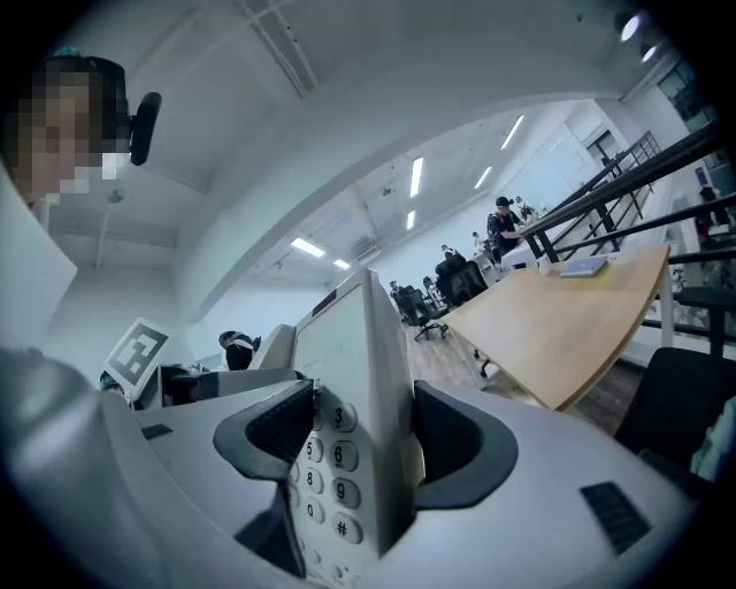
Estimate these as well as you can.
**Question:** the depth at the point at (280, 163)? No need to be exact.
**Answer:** That's 1.4m.

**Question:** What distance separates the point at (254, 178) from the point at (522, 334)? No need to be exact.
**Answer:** Around 2.4m.

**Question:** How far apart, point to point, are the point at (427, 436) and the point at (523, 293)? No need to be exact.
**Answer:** I'd say 1.1m.

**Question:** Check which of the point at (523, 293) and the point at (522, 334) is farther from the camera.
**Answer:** the point at (523, 293)

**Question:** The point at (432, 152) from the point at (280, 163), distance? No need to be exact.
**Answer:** Straight line: 3.5m.

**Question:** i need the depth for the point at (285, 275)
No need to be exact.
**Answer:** It's roughly 4.5m from the lens.

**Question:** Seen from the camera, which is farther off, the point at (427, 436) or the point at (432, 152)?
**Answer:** Farther: the point at (432, 152)

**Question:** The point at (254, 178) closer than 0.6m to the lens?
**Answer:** no

